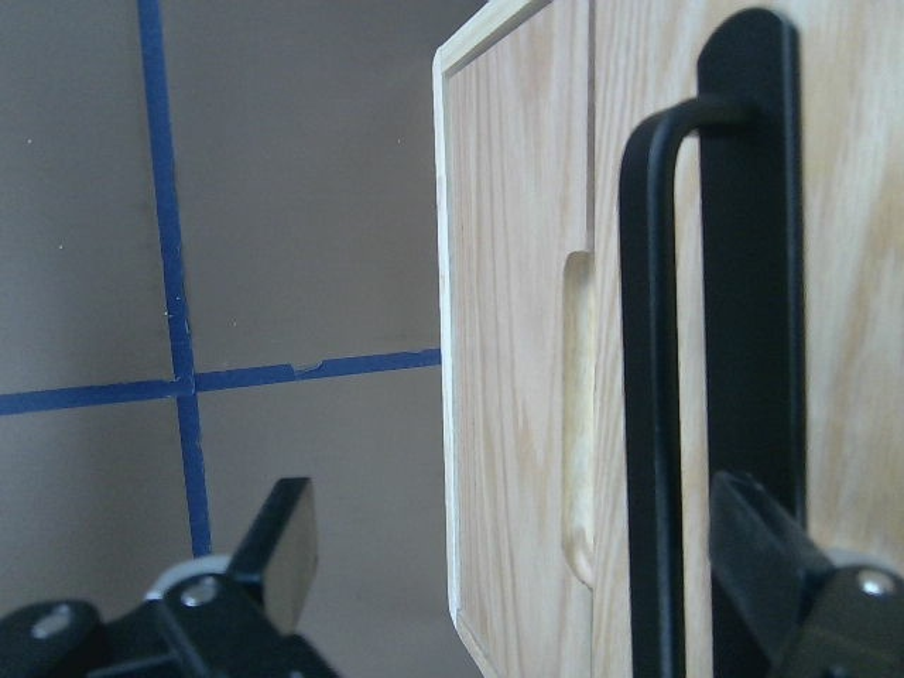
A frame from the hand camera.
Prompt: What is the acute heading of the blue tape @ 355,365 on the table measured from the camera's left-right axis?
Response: 3 degrees

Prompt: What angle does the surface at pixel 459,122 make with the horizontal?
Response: 88 degrees

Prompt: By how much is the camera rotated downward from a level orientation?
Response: 70 degrees

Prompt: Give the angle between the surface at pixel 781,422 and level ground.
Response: 83 degrees

